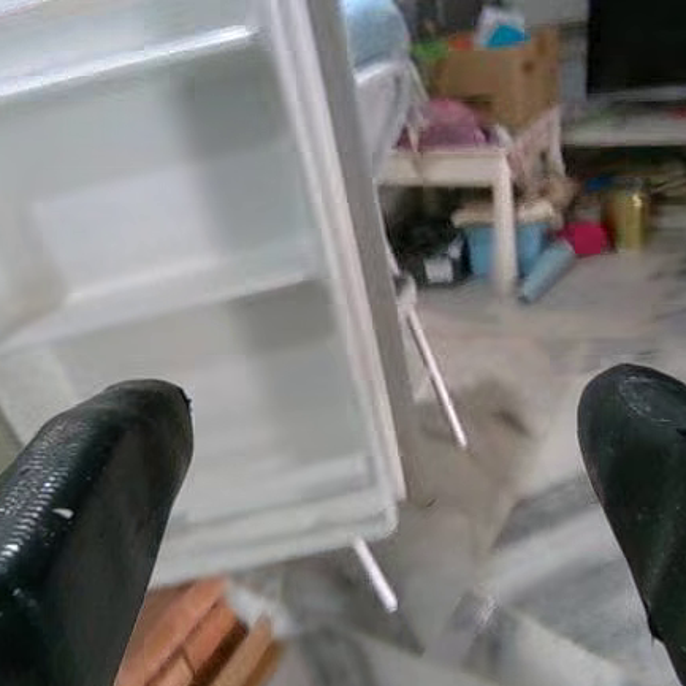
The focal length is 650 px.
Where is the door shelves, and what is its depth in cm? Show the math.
Location: (181, 285)
Edges: (21, 327), (317, 257)
Size in the image = √((317 − 21)² + (327 − 257)²) = 304 px
Actual size ≈ 29.5 cm
Distance from the camera = focal length × actual size / size in the image = 650 × 29.5 / 304 = 63.1 cm
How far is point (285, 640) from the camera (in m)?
1.004
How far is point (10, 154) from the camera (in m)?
0.575
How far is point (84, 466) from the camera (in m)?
0.069
